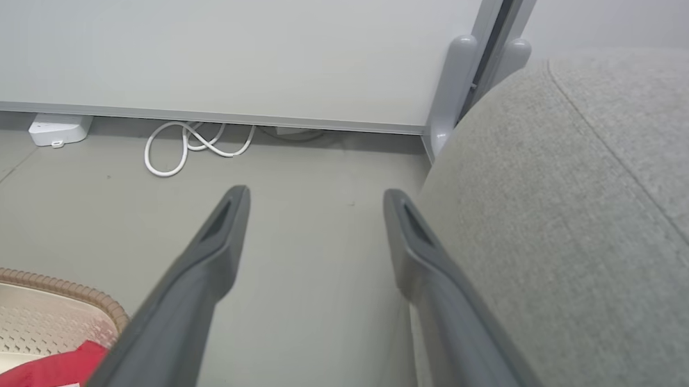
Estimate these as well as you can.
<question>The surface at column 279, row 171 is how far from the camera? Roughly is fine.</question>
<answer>61 cm</answer>
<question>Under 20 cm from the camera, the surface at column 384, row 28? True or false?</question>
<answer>false</answer>
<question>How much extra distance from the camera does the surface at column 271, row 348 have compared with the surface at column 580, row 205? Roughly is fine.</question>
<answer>25 cm</answer>
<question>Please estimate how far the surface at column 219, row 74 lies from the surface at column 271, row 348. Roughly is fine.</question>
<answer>41 cm</answer>
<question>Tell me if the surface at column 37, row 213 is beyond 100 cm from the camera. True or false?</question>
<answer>false</answer>
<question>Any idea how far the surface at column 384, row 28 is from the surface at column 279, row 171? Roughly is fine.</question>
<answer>29 cm</answer>
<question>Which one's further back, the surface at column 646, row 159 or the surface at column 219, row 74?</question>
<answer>the surface at column 219, row 74</answer>
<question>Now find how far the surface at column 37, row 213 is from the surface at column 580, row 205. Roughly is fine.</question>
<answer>67 cm</answer>
